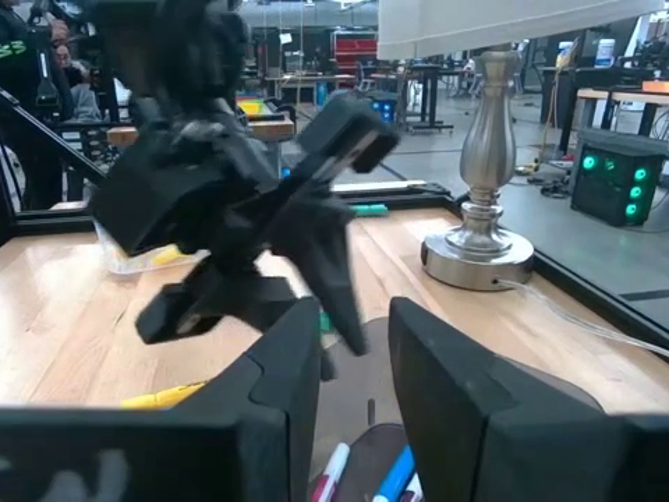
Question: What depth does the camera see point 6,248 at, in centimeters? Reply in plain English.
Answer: Roughly 67.2 centimetres.

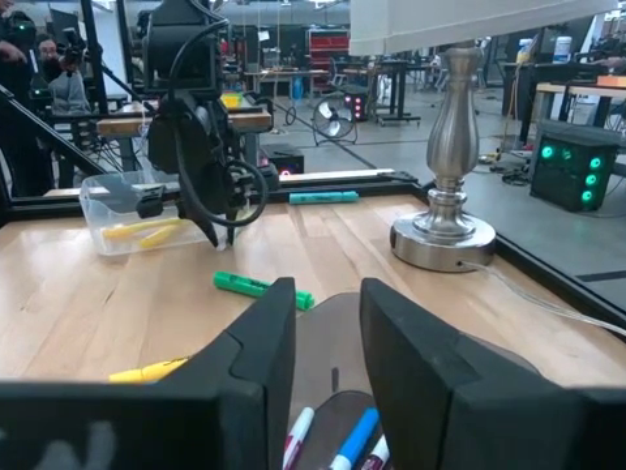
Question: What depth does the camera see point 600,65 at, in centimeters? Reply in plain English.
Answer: Roughly 308.9 centimetres.

